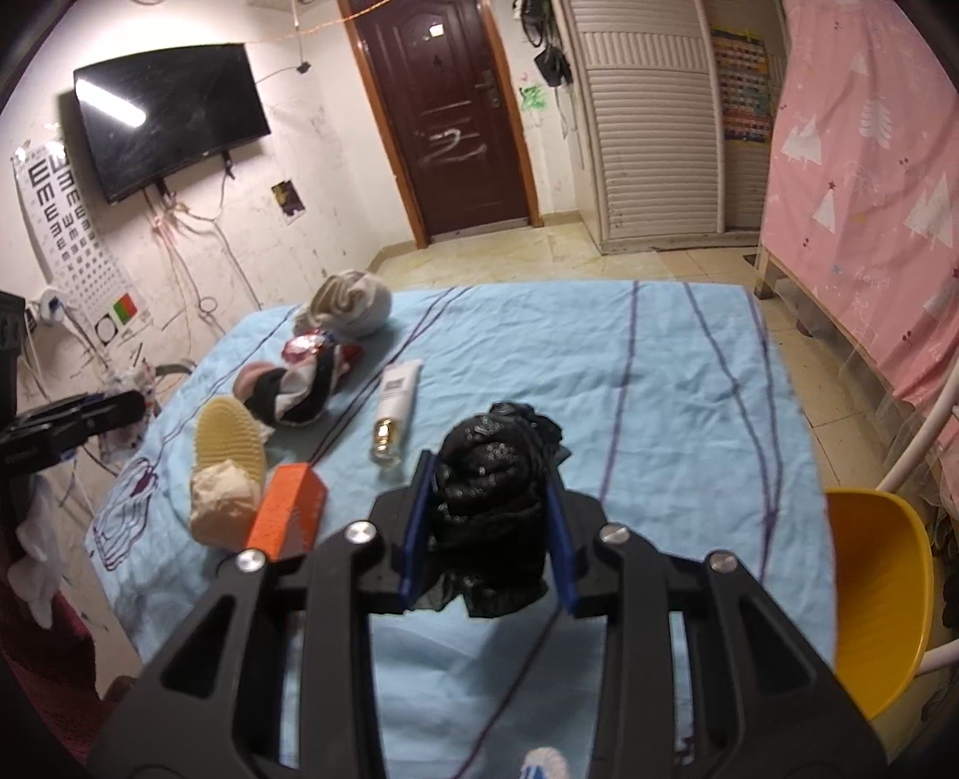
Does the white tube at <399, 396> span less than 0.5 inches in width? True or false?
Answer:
False.
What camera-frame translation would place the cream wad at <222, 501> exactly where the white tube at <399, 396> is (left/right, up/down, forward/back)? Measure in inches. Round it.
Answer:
3 inches to the right / 2 inches up / 3 inches forward.
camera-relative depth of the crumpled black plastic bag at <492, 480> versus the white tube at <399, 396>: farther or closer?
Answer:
Closer.
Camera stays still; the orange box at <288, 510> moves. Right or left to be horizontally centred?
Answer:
Right.
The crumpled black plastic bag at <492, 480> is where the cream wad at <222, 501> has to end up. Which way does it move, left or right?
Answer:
Right.
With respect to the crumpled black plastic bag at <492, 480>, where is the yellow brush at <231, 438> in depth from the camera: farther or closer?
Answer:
Farther.
